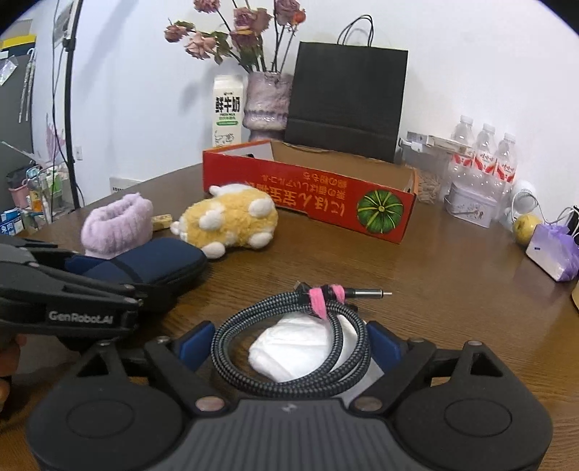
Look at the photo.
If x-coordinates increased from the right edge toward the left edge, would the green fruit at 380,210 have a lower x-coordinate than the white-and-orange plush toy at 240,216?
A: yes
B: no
A
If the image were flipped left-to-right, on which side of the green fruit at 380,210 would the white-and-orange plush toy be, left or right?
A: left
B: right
B
